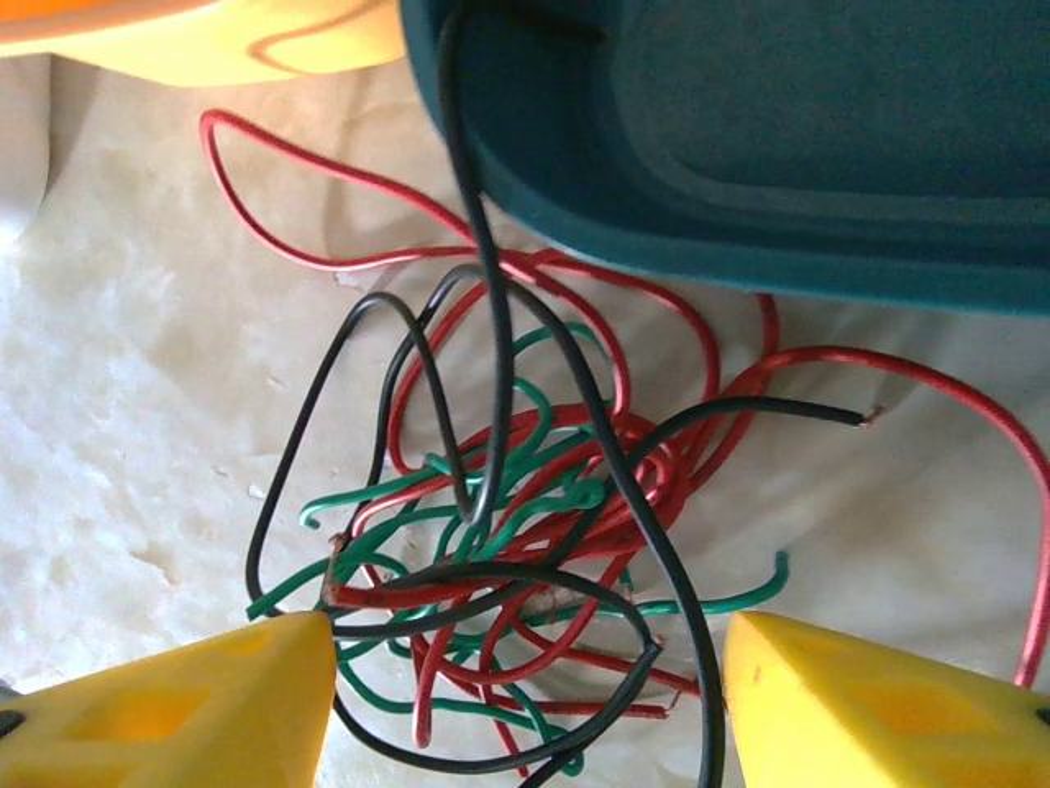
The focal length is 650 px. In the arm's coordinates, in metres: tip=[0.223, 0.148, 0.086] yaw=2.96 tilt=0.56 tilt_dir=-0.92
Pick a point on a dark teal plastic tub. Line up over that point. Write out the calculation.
Dark teal plastic tub: pixel (850, 148)
Where the gripper would land: (634, 537)
Error right in the image ~ 0.042 m
Error up in the image ~ 0.084 m
Image right, in the arm's axes = (cos(yaw), sin(yaw)) = (cos(2.96), sin(2.96)) = (-0.984, 0.181)
Image up, in the arm's axes = (-sin(yaw), cos(yaw)) = (-0.181, -0.984)
Move = error right * image right + error up * image up = 0.042 * (-0.984, 0.181) + 0.084 * (-0.181, -0.984) = (-0.057, -0.075) m
Target = tip + move = (0.223, 0.148) + (-0.057, -0.075) = (0.166, 0.073) m
Distance to move = sqrt((-0.057)**2 + (-0.075)**2) = 0.094 m
Lined up before moving (within 0.02 m)? 0.094 >= 0.02, so no
